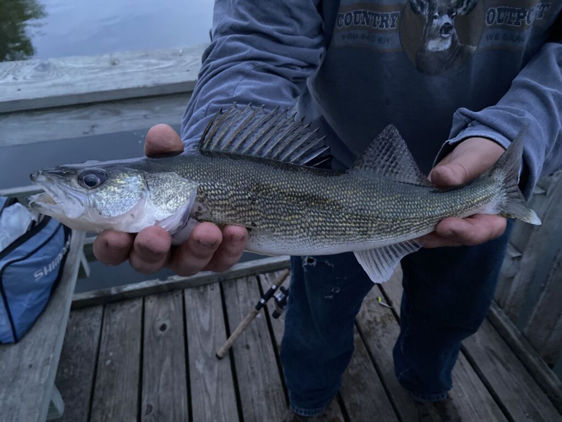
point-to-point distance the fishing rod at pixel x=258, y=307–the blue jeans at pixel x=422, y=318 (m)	0.5
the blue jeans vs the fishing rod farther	fishing rod
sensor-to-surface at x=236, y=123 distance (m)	0.9
